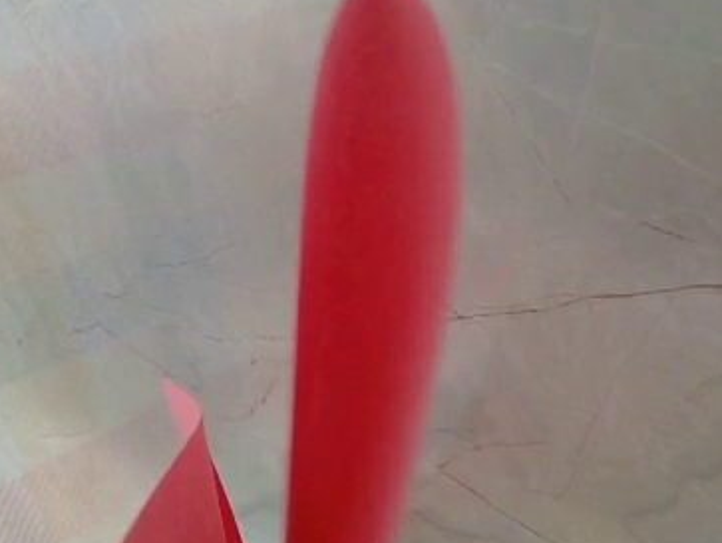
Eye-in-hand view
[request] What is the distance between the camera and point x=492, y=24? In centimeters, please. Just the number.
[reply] 13.3
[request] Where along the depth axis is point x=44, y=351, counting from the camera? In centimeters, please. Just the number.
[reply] 33.0
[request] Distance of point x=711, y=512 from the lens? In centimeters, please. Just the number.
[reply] 13.5
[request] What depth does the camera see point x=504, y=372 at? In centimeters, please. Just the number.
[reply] 15.5
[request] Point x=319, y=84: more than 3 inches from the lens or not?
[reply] Yes
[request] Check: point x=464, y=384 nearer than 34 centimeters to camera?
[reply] Yes
